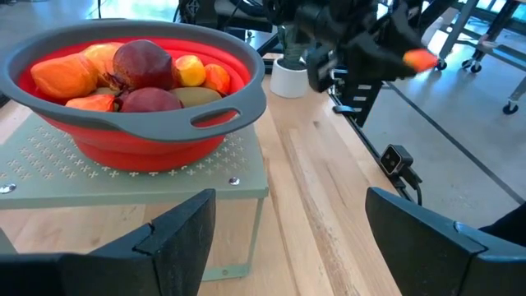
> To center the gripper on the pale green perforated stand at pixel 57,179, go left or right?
left
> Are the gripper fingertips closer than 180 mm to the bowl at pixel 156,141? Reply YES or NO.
YES
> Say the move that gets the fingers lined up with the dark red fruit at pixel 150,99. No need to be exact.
left by 92 mm, up by 26 mm
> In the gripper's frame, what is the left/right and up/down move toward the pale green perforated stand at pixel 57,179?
left by 177 mm, down by 38 mm
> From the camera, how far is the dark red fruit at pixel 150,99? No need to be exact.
around 189 mm
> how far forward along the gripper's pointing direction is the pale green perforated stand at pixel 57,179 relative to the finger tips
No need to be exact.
around 93 mm
